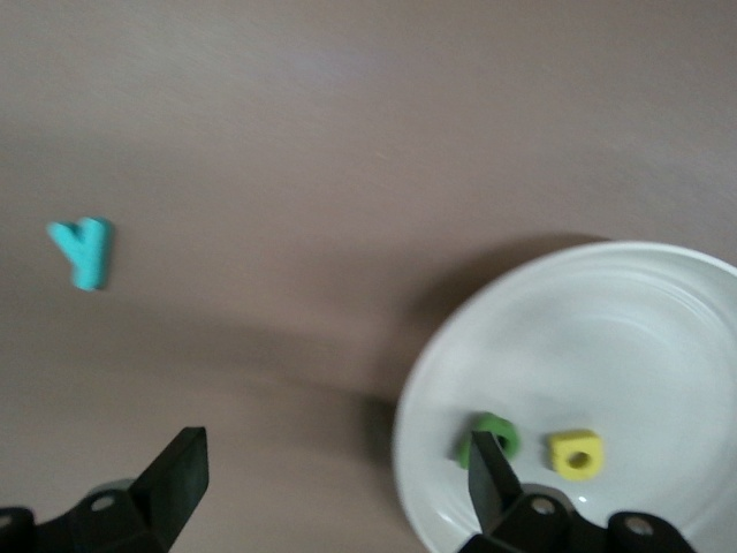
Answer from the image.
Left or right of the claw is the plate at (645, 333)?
Right

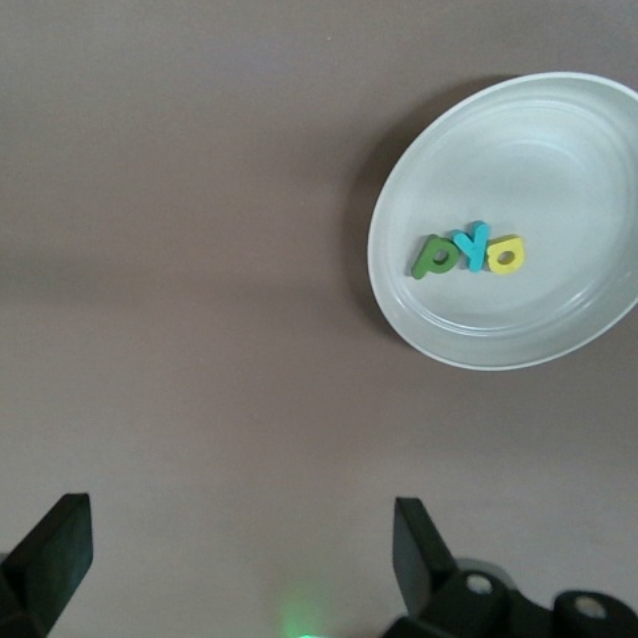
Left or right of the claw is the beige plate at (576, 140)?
Right

